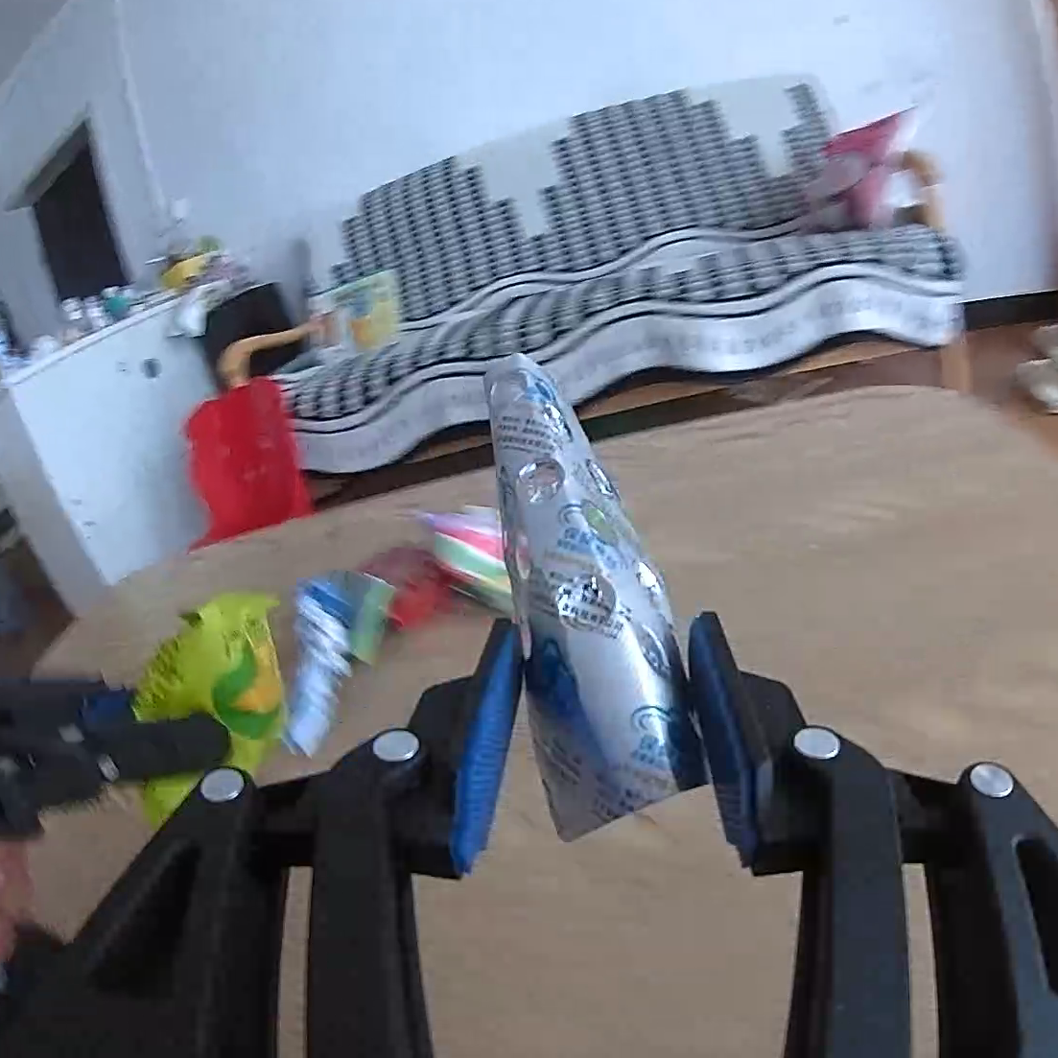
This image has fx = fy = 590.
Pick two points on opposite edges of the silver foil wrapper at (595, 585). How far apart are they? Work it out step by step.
Actual span ≈ 3.0 cm
Endpoints: (514, 604), (658, 571)
Apparent span = √((658 − 514)² + (604 − 571)²) = 148 px
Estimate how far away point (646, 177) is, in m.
1.415
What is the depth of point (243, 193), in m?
1.577
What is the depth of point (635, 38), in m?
1.347
